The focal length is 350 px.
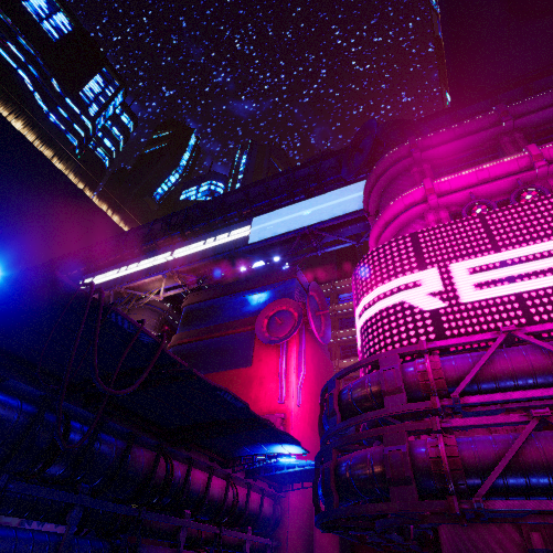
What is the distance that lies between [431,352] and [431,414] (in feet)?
7.34

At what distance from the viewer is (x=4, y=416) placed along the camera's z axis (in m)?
9.45

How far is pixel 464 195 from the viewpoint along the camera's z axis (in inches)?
732

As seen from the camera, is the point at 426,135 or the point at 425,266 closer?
the point at 425,266

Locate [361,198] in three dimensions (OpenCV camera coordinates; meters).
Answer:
(7.69, -7.08, 31.69)

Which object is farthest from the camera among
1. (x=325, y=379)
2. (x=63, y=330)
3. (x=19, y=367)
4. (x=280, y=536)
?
(x=325, y=379)

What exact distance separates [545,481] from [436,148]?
734 inches

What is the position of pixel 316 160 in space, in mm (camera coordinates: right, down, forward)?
(4044, -11730, 35544)

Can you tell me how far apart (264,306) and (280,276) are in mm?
3290

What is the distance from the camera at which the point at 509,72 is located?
46523 mm

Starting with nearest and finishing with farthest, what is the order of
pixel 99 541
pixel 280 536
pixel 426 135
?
1. pixel 99 541
2. pixel 280 536
3. pixel 426 135

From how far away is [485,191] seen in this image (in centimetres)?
1829

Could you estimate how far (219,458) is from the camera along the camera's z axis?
52.3 ft

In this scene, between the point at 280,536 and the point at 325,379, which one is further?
the point at 325,379

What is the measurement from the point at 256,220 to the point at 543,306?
28.2 m

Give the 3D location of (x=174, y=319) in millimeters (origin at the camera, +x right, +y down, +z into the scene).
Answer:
(-14157, 6002, 49614)

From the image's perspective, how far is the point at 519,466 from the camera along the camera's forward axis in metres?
8.77

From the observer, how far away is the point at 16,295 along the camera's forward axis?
24.4 feet

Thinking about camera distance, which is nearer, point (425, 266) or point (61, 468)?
point (61, 468)

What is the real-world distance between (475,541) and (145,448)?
465 inches

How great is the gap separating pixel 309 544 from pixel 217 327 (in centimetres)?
1769

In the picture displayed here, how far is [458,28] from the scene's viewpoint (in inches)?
1793

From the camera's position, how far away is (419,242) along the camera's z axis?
1639 cm
